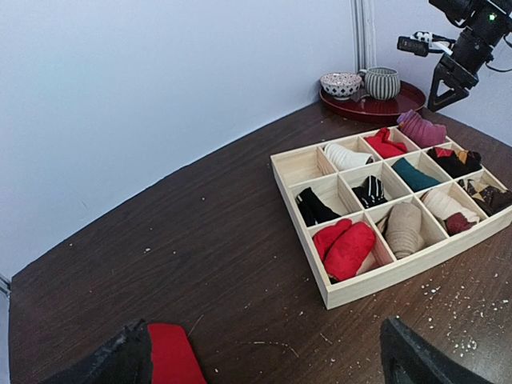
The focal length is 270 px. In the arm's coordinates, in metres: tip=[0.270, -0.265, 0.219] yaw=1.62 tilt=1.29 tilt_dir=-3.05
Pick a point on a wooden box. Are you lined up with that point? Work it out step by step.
Wooden box: pixel (301, 168)
Spot straight below the gripper: below the image
Offset right in the image ≈ 0.031 m
Offset up in the image ≈ 0.360 m
Image right, in the arm's axes = (cos(yaw), sin(yaw)) = (cos(1.62), sin(1.62)) = (-0.049, 0.999)
Image up, in the arm's axes = (-sin(yaw), cos(yaw)) = (-0.999, -0.049)
Move = offset right * image right + offset up * image up = 0.031 * (-0.049, 0.999) + 0.360 * (-0.999, -0.049) = (-0.361, 0.013) m
Target = tip + move = (0.270, -0.265) + (-0.361, 0.013) = (-0.091, -0.252) m
Distance to move = sqrt((-0.361)^2 + 0.013^2) = 0.361 m
Lined up (within 0.02 m)? 0.361 >= 0.02, so no
